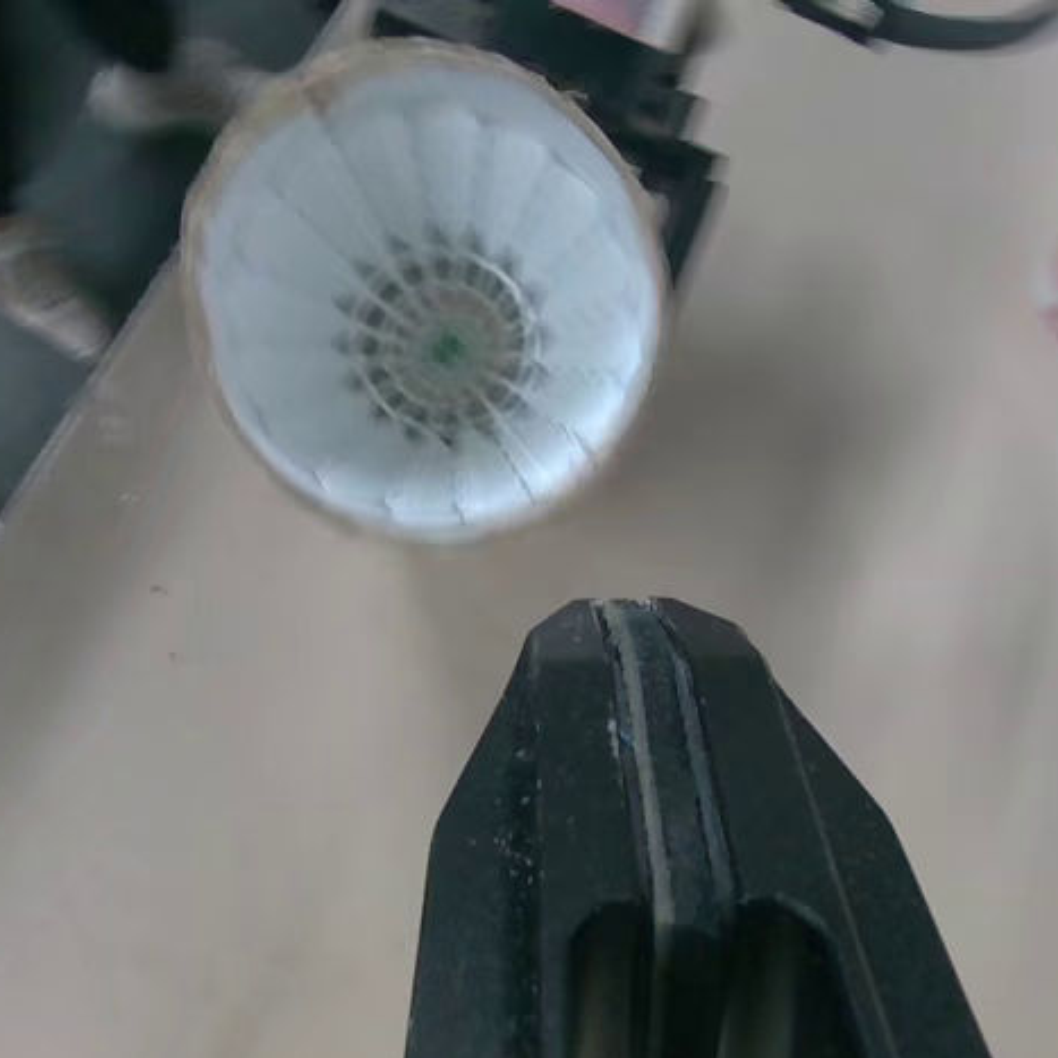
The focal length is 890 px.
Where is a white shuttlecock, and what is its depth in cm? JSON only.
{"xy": [424, 259], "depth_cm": 15.2}
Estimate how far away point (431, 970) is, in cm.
5.6
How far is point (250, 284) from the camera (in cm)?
13.2
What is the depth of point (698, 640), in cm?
7.8
